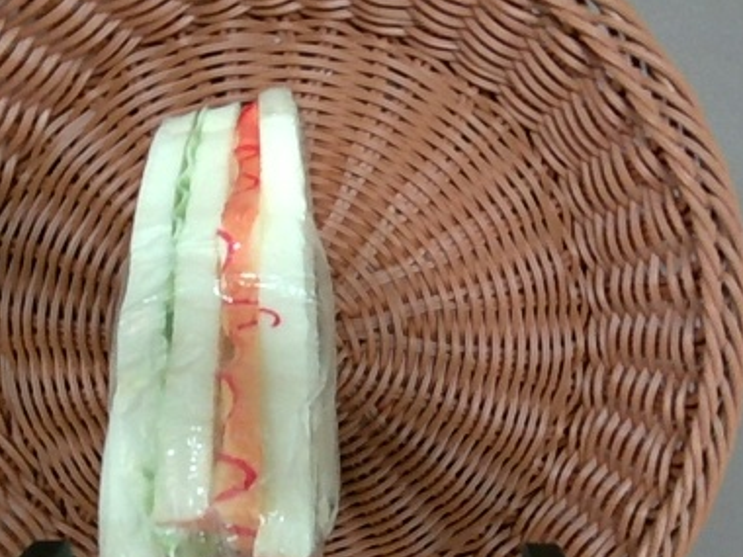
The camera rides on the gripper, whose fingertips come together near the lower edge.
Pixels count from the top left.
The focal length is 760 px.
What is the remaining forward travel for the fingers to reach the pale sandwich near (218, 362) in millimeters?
About 27mm.

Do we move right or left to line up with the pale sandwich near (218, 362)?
Left.

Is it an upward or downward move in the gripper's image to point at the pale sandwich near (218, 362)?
Up.

